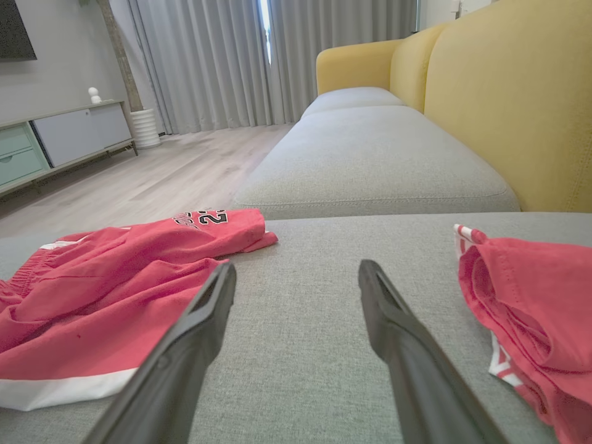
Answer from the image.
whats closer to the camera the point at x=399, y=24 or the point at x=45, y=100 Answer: Closer: the point at x=45, y=100
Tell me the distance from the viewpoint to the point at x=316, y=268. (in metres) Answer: Estimated at 0.29 m.
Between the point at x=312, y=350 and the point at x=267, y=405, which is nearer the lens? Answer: Pretty sure it's the point at x=267, y=405.
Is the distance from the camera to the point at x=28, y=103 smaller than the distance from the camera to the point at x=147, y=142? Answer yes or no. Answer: Yes.
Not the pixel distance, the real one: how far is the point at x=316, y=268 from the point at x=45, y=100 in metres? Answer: Around 3.04 m.
